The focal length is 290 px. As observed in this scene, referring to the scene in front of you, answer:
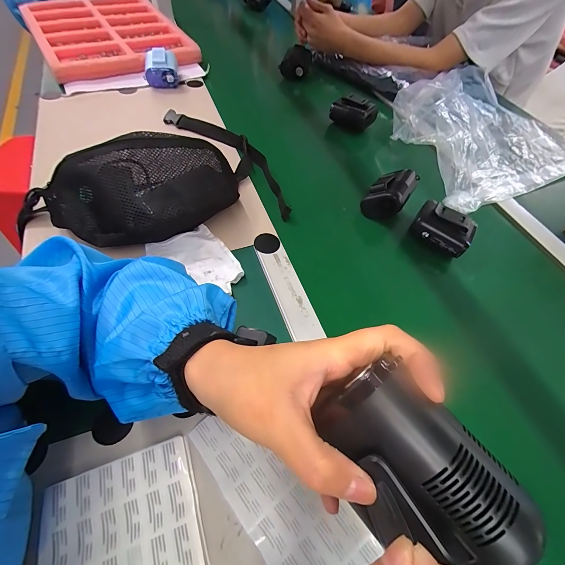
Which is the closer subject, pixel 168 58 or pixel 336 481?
pixel 336 481

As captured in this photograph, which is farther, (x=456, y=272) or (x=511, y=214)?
(x=511, y=214)

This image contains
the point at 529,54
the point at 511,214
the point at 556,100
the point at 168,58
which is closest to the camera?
the point at 511,214

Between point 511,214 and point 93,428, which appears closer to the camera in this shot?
point 93,428

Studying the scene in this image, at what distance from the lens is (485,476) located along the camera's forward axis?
0.109 metres

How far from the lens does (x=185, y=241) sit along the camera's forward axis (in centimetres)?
41.0

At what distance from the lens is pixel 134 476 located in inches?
10.17

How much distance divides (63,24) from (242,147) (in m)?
0.769

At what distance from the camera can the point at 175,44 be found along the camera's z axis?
81.6cm

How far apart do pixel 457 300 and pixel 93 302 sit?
470mm

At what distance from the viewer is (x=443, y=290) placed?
448 millimetres

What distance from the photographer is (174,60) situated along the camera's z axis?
70.8 cm

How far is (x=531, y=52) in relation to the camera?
83.1 centimetres

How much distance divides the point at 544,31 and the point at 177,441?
1.264 meters

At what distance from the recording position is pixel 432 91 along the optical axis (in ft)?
2.230

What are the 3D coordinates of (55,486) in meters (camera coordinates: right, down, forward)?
(-0.195, 0.175, 0.250)

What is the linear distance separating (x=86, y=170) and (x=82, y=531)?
375mm

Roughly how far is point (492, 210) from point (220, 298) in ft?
1.779

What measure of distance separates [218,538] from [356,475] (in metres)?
0.209

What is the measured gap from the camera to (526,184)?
0.573m

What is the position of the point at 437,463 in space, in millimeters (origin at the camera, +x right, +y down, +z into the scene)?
(58, 68, 109)

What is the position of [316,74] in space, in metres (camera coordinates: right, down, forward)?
(0.094, -0.566, 0.790)

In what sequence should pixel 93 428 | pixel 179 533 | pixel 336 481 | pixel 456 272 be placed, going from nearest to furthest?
pixel 336 481 → pixel 179 533 → pixel 93 428 → pixel 456 272
